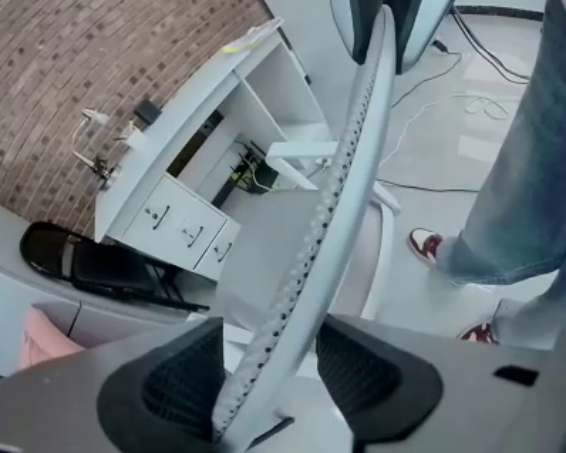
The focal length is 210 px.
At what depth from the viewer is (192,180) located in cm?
125.0

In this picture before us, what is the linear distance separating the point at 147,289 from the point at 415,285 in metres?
1.162

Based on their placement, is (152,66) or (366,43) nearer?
(366,43)

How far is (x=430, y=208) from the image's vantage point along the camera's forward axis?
845mm

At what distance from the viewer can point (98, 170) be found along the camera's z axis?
0.790 metres

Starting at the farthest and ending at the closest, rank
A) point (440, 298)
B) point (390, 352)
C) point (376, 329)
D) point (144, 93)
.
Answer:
point (144, 93) > point (440, 298) > point (376, 329) > point (390, 352)

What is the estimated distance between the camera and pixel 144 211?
730mm

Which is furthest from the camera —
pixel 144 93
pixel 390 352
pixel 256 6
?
pixel 256 6

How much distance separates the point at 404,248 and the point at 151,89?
153.5 centimetres

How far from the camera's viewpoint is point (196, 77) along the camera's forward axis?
950 millimetres

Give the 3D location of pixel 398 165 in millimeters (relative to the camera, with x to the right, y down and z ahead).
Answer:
(584, -293, 990)

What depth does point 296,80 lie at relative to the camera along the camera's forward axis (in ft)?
3.394

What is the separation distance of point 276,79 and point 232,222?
863 mm

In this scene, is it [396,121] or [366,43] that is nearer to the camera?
[366,43]

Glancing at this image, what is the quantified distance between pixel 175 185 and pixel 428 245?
99.4cm

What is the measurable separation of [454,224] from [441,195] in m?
0.142

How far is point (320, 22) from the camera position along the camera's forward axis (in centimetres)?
110.9

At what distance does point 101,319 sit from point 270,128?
1196 mm

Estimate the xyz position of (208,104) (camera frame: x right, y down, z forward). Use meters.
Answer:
(-0.286, -0.470, 0.724)

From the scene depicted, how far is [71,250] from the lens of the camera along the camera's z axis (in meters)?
0.760

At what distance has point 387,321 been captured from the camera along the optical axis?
0.765m

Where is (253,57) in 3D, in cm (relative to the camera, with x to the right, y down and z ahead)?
(-11.7, -72.7, 76.3)

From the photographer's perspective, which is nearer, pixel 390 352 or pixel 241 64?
pixel 390 352
